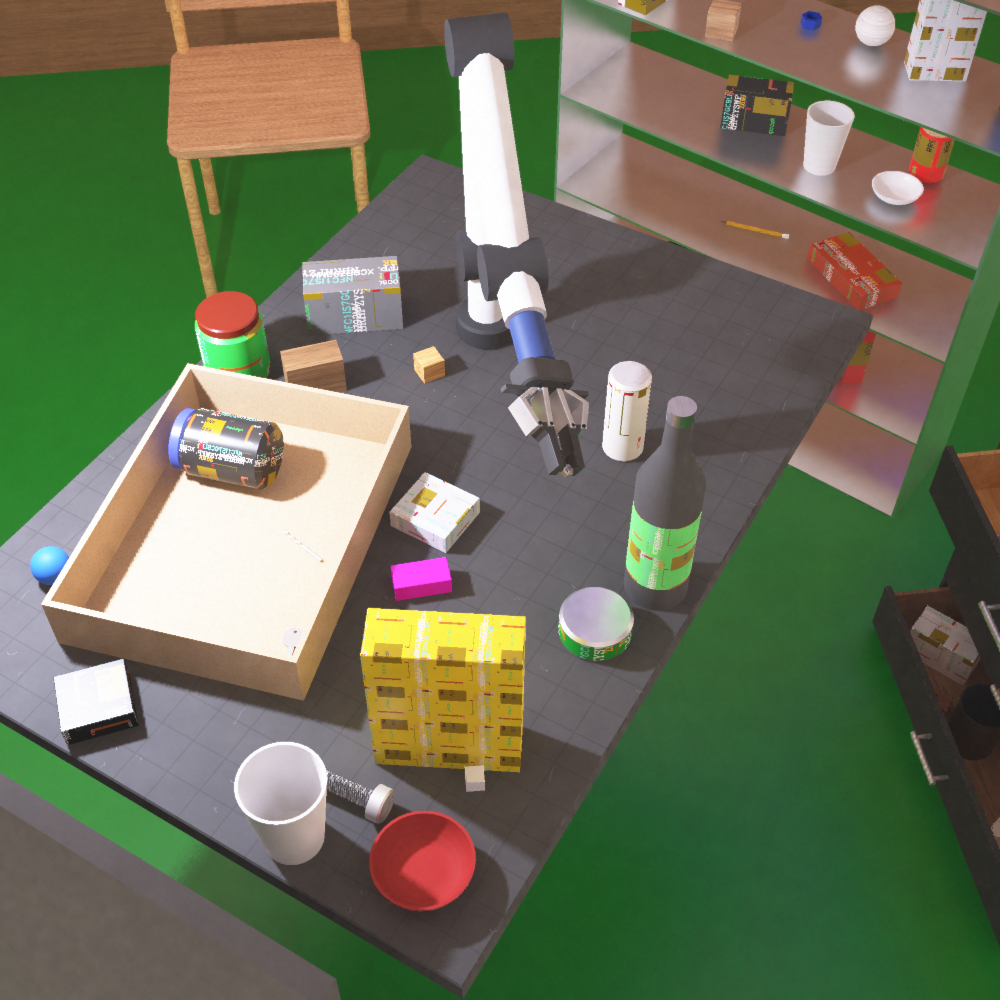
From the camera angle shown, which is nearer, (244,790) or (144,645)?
(244,790)

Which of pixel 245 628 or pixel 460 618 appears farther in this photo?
pixel 245 628

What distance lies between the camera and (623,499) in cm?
167.4

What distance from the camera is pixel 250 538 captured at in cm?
162.7

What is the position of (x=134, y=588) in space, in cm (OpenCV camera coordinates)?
(-43.3, 10.5, 157.7)

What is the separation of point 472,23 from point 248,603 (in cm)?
72.8

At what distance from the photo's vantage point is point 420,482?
1.654 meters

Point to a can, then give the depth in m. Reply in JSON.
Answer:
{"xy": [626, 410], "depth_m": 1.641}

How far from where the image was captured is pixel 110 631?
1.477 m

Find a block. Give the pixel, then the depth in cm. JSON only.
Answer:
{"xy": [474, 778], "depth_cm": 139.4}

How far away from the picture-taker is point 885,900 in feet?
7.342

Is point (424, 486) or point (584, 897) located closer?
point (424, 486)

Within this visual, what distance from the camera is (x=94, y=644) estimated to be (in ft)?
4.951

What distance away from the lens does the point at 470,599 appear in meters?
1.571

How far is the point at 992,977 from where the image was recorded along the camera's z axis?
7.063 feet

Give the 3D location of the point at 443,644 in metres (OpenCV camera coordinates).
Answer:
(-0.054, 0.139, 1.280)

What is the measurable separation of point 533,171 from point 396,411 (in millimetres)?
2067

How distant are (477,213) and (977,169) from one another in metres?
2.358

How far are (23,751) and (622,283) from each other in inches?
54.55
